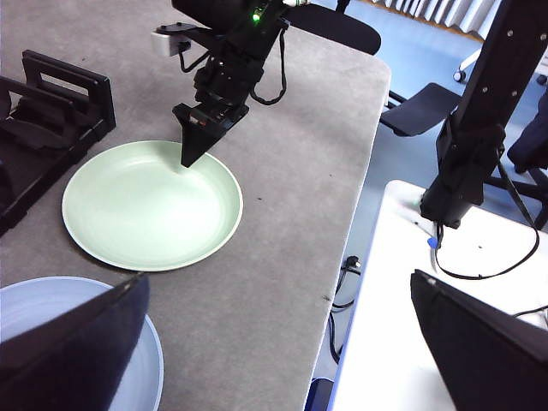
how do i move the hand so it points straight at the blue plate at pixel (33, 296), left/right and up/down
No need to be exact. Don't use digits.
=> left: twenty-three centimetres and down: fourteen centimetres
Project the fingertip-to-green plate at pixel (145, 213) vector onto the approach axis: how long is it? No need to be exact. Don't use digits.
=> thirty-three centimetres
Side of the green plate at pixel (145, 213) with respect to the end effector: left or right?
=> left
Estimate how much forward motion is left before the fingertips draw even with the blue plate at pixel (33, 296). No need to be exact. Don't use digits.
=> twenty centimetres
